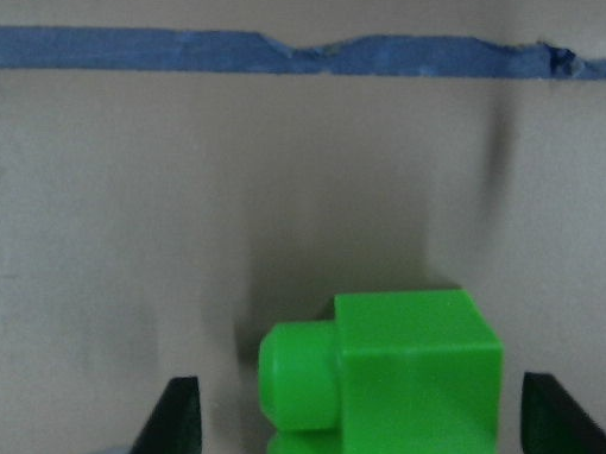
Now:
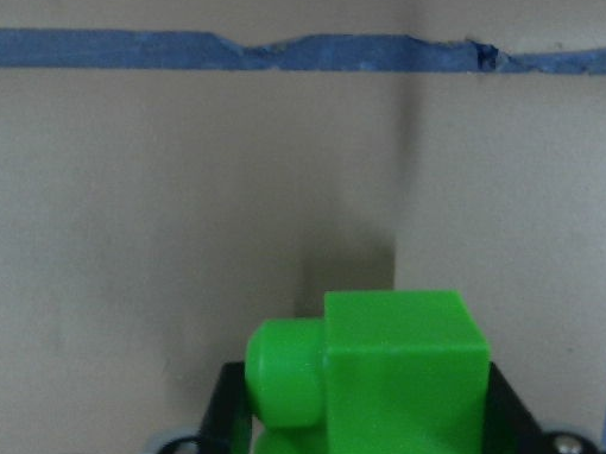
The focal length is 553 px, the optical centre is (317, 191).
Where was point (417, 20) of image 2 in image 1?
[485, 21]
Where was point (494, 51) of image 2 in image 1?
[570, 56]
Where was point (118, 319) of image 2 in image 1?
[150, 340]
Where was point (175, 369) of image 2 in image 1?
[209, 395]
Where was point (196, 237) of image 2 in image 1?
[236, 254]
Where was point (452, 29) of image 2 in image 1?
[523, 30]
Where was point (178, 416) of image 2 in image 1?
[212, 445]
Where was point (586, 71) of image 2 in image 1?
out of view
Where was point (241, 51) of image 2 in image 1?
[290, 53]
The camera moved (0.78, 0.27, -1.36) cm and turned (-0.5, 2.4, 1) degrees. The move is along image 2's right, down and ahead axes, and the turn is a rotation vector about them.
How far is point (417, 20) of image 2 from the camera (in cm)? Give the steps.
Same point in image 1: (485, 21)
Lens distortion: small
With the camera's turn undone = (485, 21) rotated by (0.5, -2.4, -1) degrees = (457, 15)
Parallax in x = 457 - 417 = 40 px
Pixels from centre = 457 - 317 = 140 px
Depth = (focal length * move right - pixels from centre * move ahead) / parallax = (553 * 0.78 - 140 * (-1.36)) / 40 = (431.34 - (-190.4)) / 40 = 621.74 / 40 = 15.5 cm
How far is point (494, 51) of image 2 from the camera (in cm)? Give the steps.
Same point in image 1: (570, 56)
Lens distortion: small
With the camera's turn undone = (570, 56) rotated by (0.5, -2.4, -1) degrees = (541, 49)
Parallax in x = 541 - 494 = 47 px
Pixels from centre = 541 - 317 = 224 px
Depth = (focal length * move right - pixels from centre * move ahead) / parallax = (553 * 0.78 - 224 * (-1.36)) / 47 = (431.34 - (-304.64)) / 47 = 735.98 / 47 = 15.7 cm
